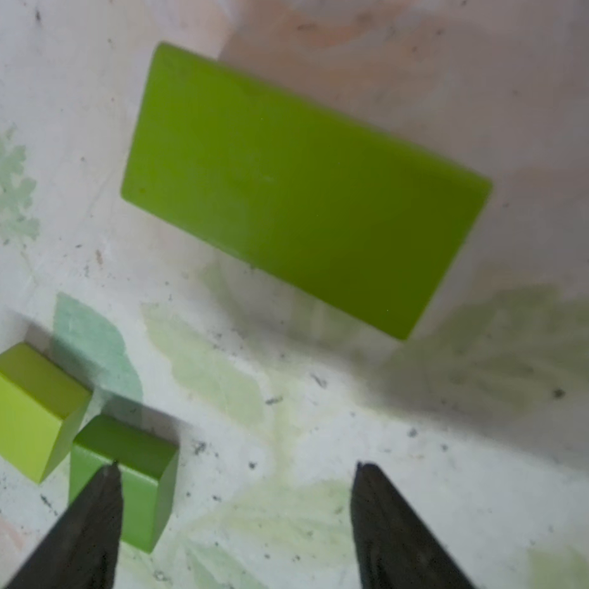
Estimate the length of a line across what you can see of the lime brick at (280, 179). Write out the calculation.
Physical size ≈ 5.9 cm
Endpoints: (140, 109), (450, 264)
Size in pixels = √((450 − 140)² + (264 − 109)²) = 347 px
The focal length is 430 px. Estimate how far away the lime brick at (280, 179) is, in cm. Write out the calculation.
Distance from the camera = focal length × physical size / size in pixels = 430 × 5.9 / 347 = 7.3 cm
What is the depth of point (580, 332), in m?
0.09
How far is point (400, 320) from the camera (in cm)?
7.4
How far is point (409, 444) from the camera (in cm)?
11.0
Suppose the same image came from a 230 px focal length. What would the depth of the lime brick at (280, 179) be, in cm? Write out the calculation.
Distance from the camera = focal length × physical size / size in pixels = 230 × 5.9 / 347 = 3.9 cm
